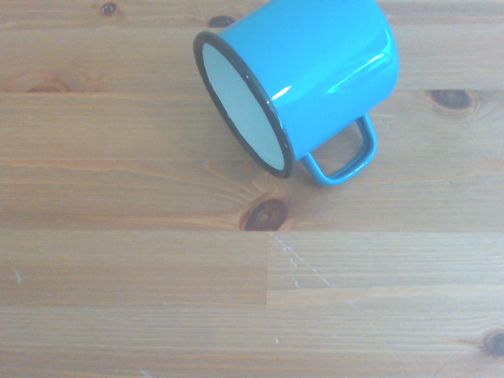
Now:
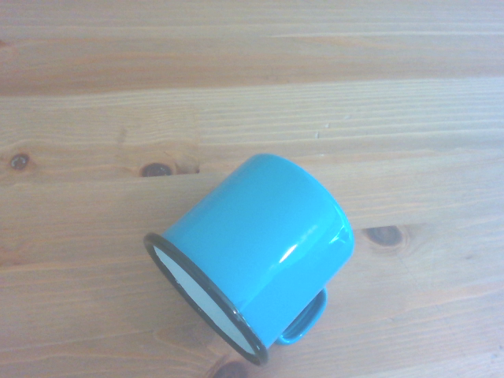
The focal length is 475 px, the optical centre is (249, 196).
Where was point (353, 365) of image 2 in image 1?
[400, 220]
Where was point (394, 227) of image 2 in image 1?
[463, 91]
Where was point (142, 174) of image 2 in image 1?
[209, 25]
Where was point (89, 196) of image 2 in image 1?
[161, 41]
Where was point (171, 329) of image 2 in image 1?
[220, 162]
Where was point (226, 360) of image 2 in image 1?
[268, 196]
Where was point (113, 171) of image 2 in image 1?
[184, 21]
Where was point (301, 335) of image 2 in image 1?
[344, 178]
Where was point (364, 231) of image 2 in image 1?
[428, 92]
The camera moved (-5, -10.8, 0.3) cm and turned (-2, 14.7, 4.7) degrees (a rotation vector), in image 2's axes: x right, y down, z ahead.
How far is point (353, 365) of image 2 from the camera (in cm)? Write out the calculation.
Same point in image 1: (400, 220)
Lens distortion: small
Corrected for the turn = (400, 220) rotated by (2, -14.7, -4.7) degrees = (274, 196)
Parallax in y = 196 − 365 = -169 px
Pixels from centre = 196 − 196 = 0 px
Depth = (focal length × move down − pixels from centre × move ahead) / parallax = (475 × (-10.8) − 0 × 0.3) / (-169) = (-5130 − 0) / (-169) = -5130 / (-169) = 30.4 cm
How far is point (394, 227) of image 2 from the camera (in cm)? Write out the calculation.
Same point in image 1: (463, 91)
Lens distortion: small
Corrected for the turn = (463, 91) rotated by (2, -14.7, -4.7) degrees = (321, 71)
Parallax in y = 71 − 227 = -156 px
Pixels from centre = 71 − 196 = -125 px
Depth = (focal length × move down − pixels from centre × move ahead) / parallax = (475 × (-10.8) − (-125) × 0.3) / (-156) = (-5130 − (-37.5)) / (-156) = -5092.5 / (-156) = 32.6 cm
